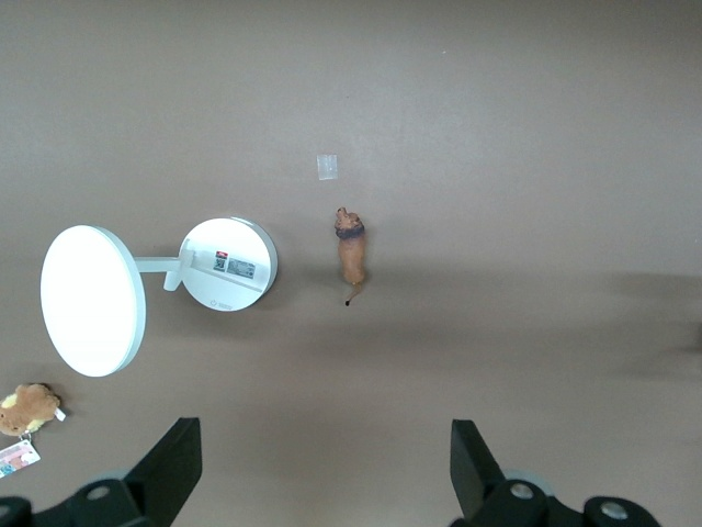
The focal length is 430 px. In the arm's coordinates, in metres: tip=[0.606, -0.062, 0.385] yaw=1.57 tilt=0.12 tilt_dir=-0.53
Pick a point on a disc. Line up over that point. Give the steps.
Disc: pixel (94, 299)
Where the gripper would land: (365, 256)
Offset right in the picture ~ -0.203 m
Offset up in the picture ~ 0.009 m, after correcting for the viewing angle (in raw pixels, the point is below the landing spot)
Picture right, in the arm's axes = (cos(yaw), sin(yaw)) = (cos(1.57), sin(1.57)) = (0.001, 1.000)
Picture up, in the arm's axes = (-sin(yaw), cos(yaw)) = (-1.000, 0.001)
Move = offset right * picture right + offset up * picture up = -0.203 * (0.001, 1.000) + 0.009 * (-1.000, 0.001) = (-0.009, -0.203) m
Target = tip + move = (0.606, -0.062) + (-0.009, -0.203) = (0.597, -0.265) m
Length of the move = sqrt((-0.009)**2 + (-0.203)**2) = 0.203 m
Lined up already (within 0.02 m)? 0.203 >= 0.02, so no
